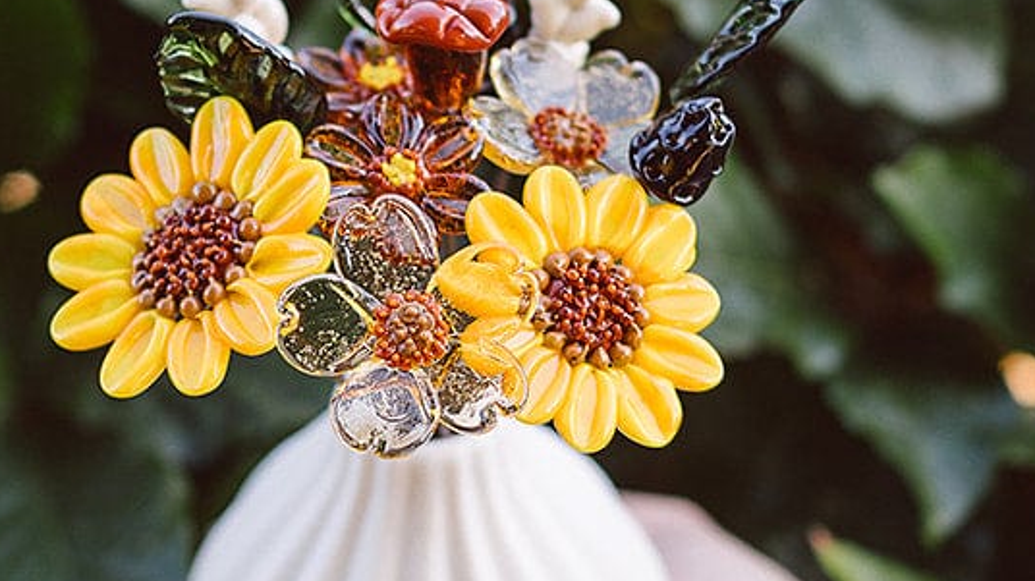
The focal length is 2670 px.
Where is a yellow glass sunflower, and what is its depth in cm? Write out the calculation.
Pixel: (190, 251)
Opposite edges: (103, 387), (294, 128)
Size in pixels = √((294 − 103)² + (387 − 128)²) = 322 px
Physical size ≈ 5.5 cm
Distance from the camera = focal length × physical size ÷ size in pixels = 2670 × 5.5 ÷ 322 = 45.6 cm
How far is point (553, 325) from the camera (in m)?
0.450
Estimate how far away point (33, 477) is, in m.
0.679
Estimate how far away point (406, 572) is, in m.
0.531
